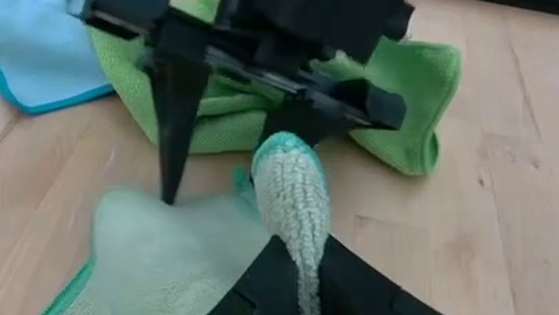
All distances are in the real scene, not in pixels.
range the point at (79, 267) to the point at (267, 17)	16.3 centimeters
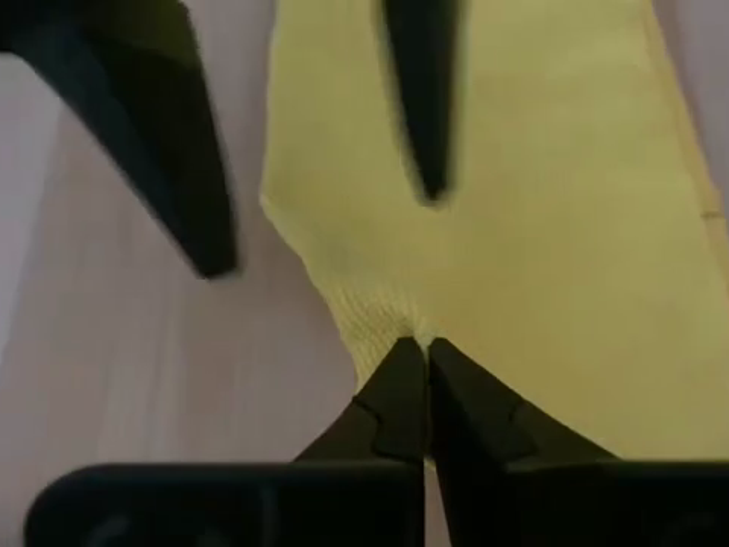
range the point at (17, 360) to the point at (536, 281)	19.0 centimeters
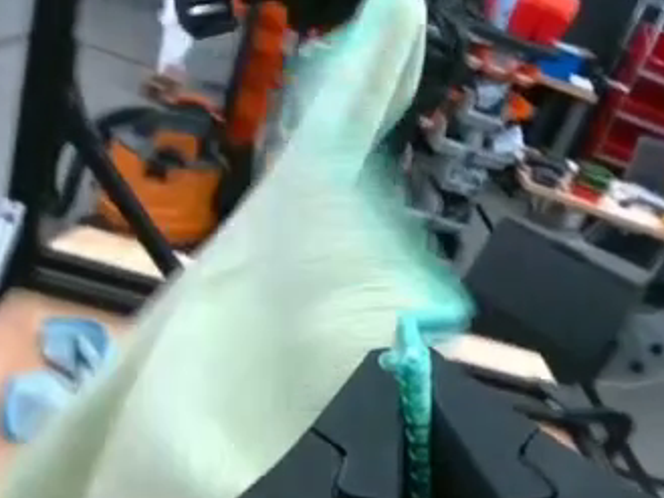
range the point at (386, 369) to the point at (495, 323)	229.4 centimeters
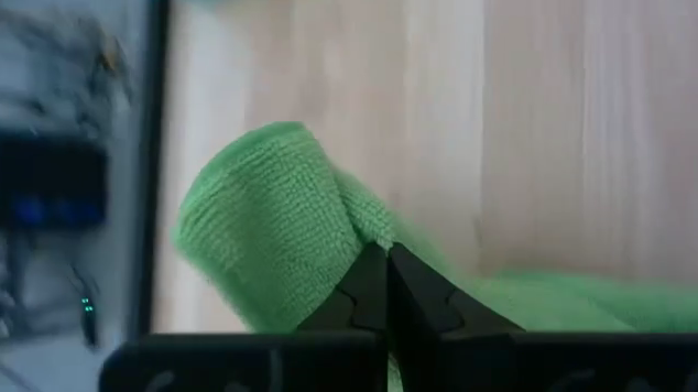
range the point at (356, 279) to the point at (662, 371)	5.3 centimeters
